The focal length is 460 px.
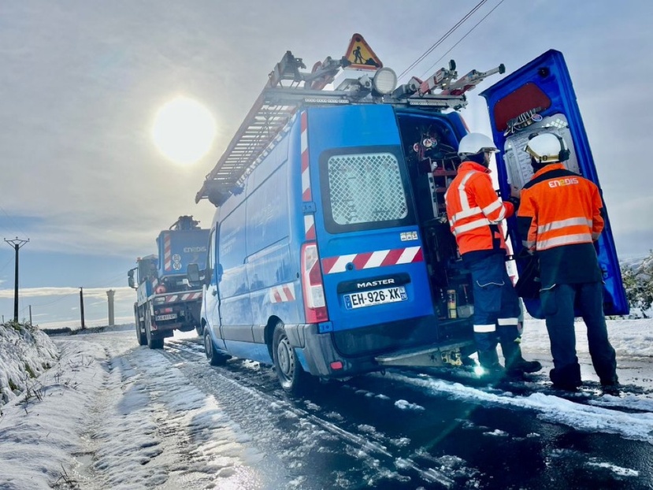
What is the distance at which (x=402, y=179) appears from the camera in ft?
14.1

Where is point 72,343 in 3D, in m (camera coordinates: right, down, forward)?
(-9.75, 3.79, 17.75)

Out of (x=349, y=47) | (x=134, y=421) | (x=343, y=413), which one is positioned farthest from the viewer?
(x=349, y=47)

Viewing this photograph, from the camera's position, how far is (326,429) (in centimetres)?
341

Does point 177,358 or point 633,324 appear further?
point 177,358

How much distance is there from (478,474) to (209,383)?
4.66 m

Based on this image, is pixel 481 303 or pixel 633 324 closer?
pixel 481 303

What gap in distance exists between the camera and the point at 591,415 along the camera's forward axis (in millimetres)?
2871

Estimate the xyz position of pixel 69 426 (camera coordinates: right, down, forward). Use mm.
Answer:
(-2489, 1760, 4488)

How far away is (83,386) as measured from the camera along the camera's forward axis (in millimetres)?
6789

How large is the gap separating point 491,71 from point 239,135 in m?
2.93

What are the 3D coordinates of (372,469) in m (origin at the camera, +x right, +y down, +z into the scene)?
(0.25, 1.25, 2.58)

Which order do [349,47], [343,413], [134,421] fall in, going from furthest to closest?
[349,47]
[134,421]
[343,413]

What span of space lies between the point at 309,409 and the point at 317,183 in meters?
1.99

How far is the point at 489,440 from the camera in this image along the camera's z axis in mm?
2732

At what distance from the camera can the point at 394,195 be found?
4.27 metres

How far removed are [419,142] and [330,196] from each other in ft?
4.60

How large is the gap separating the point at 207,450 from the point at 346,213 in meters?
2.17

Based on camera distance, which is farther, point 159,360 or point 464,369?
point 159,360

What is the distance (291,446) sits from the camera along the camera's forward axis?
10.5 ft

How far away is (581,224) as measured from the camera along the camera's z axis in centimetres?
361

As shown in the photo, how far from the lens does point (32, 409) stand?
5.02 metres

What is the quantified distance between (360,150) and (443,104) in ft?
4.47
